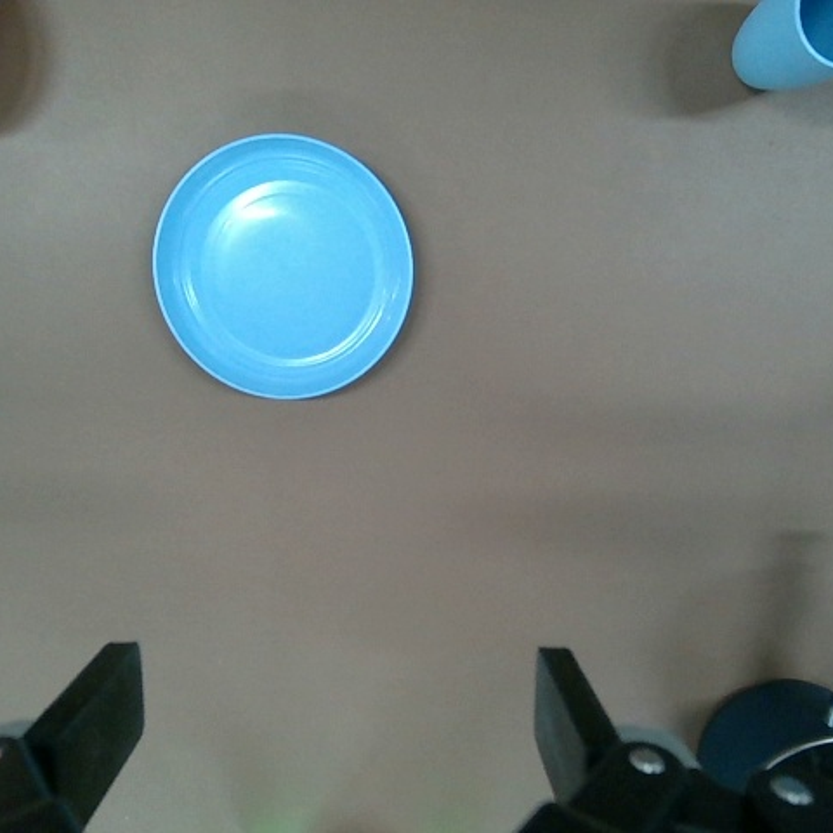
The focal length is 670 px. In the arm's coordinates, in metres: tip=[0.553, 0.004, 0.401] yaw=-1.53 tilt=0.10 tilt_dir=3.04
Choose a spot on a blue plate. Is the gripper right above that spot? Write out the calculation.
Blue plate: at (283, 250)
Spot straight below the gripper: (378, 389)
Gap right in the picture: about -0.071 m
Gap up in the picture: about 0.113 m
Picture right, in the arm's axes = (cos(yaw), sin(yaw)) = (cos(-1.53), sin(-1.53)) = (0.041, -0.999)
Picture up, in the arm's axes = (-sin(yaw), cos(yaw)) = (0.999, 0.041)
Move = gap right * picture right + gap up * picture up = -0.071 * (0.041, -0.999) + 0.113 * (0.999, 0.041) = (0.110, 0.076) m
Target = tip + move = (0.553, 0.004) + (0.110, 0.076) = (0.663, 0.080) m
Distance to move = sqrt(0.110^2 + 0.076^2) = 0.134 m
Lined up (within 0.02 m)? 0.134 >= 0.02, so no
